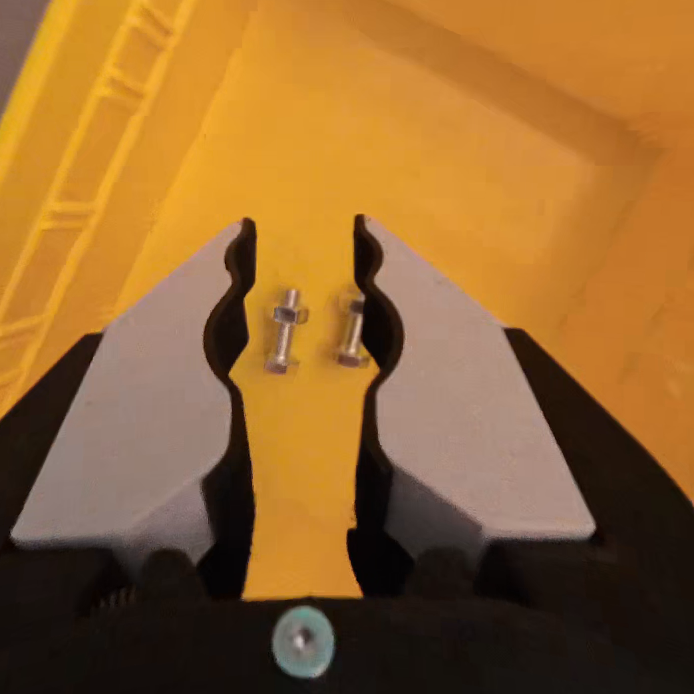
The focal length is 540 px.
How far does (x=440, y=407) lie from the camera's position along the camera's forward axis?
83mm

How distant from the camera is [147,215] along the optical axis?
22.1 centimetres

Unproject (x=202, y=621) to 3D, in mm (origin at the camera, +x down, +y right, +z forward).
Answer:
(26, -14, 56)

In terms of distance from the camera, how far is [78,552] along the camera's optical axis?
6.4 cm

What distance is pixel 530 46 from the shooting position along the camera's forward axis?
19.7 cm

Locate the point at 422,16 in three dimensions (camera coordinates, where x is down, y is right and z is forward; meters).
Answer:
(-0.140, 0.032, 0.209)

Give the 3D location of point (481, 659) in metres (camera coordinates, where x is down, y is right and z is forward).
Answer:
(0.027, 0.012, 0.055)

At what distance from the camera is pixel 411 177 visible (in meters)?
0.226

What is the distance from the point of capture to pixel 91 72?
143 mm

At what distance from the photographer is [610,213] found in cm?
22.8

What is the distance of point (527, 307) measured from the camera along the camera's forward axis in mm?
240

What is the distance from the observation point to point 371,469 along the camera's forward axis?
77 mm
